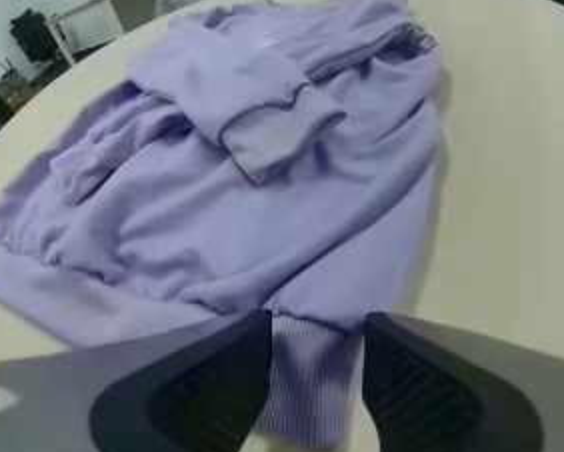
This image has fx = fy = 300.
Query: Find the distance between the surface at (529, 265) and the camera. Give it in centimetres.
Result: About 12.3 cm
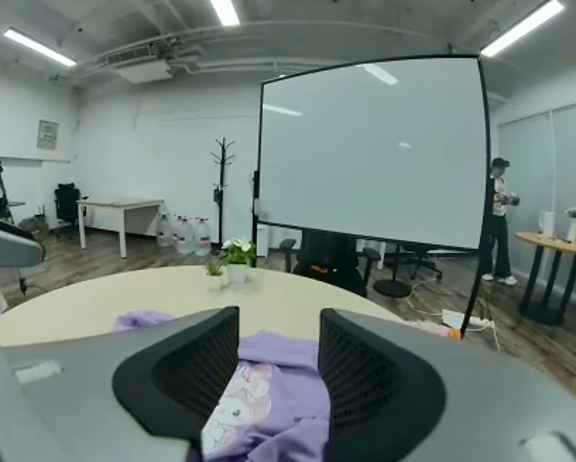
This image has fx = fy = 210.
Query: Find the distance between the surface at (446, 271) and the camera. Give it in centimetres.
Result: About 266.4 cm
